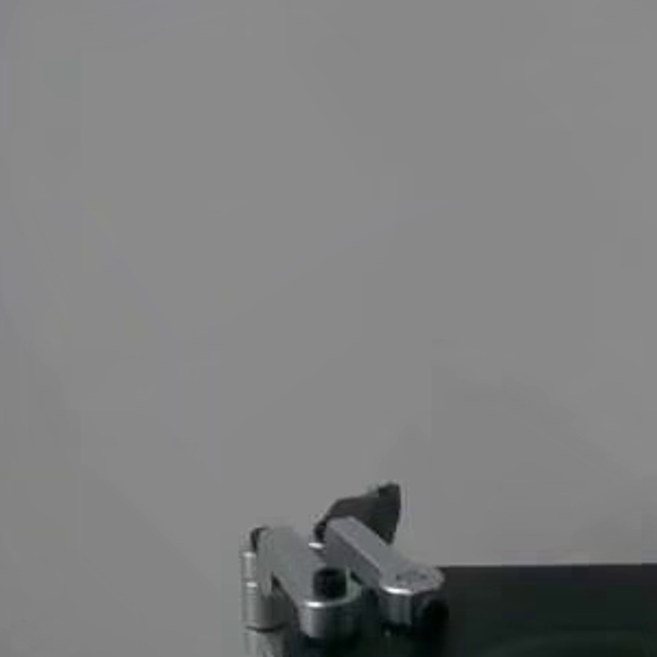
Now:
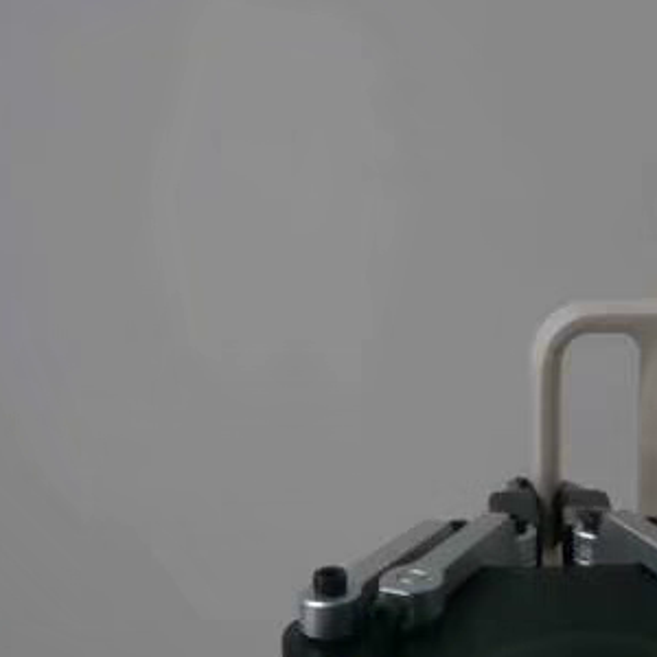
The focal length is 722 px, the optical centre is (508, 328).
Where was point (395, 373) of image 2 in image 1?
[265, 245]
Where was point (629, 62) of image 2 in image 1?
out of view
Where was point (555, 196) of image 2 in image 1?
[398, 93]
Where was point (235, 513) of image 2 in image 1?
[130, 368]
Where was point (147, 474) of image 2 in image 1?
[60, 330]
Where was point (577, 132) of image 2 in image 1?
[415, 39]
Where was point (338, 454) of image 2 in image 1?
[217, 316]
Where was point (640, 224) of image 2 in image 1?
[469, 118]
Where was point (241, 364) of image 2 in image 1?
[140, 235]
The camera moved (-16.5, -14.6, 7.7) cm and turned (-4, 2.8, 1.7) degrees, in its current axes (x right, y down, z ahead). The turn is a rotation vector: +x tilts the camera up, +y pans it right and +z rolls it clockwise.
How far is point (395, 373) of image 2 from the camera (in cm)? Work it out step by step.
Same point in image 1: (265, 245)
Lens distortion: small
Corrected for the turn = (265, 245) rotated by (4, -2.8, -1.7) degrees = (219, 199)
Shift in x = 219 - 395 = -176 px
Pixels from centre = 219 - 508 = -289 px
Depth = (focal length · move right - pixels from centre · move ahead) / shift = (722 · (-16.5) - (-289) · 7.7) / (-176) = (-11913 - (-2225.3)) / (-176) = -9687.7 / (-176) = 55.0 cm
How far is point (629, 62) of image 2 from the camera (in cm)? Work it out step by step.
Same point in image 1: out of view, so can't triangulate
Estimated depth ≈ 50.2 cm
